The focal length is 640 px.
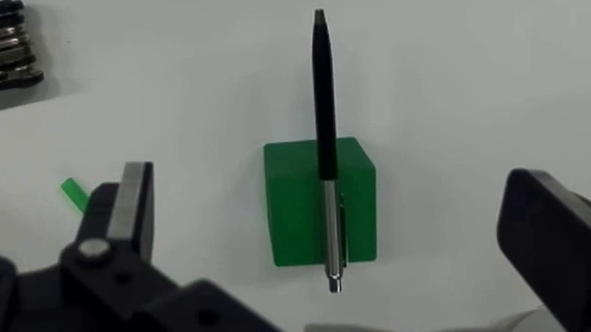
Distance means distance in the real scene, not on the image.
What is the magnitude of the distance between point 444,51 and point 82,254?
0.273 metres

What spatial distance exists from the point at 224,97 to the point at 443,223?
0.143 metres

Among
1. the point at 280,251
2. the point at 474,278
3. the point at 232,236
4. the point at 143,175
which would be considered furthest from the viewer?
the point at 474,278

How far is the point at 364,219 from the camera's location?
31.5cm

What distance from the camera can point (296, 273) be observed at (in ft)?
1.243

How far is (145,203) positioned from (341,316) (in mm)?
271

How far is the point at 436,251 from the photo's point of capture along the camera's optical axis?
383 millimetres

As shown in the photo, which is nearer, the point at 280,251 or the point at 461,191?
the point at 280,251

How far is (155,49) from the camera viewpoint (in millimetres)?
327

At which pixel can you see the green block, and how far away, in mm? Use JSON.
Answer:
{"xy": [294, 218], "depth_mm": 312}

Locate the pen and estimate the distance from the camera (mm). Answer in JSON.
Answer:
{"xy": [325, 107], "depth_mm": 292}

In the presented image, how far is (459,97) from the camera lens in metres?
0.354

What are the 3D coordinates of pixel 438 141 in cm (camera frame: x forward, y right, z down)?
(36.1, 7.5, -1.4)

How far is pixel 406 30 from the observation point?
33.9 centimetres

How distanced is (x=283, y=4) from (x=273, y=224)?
113 millimetres

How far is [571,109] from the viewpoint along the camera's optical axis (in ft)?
1.190

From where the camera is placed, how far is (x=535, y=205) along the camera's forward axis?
0.520ft

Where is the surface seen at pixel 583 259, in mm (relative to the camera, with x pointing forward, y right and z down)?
(139, 56, 18)

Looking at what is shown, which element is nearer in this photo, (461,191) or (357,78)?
(357,78)
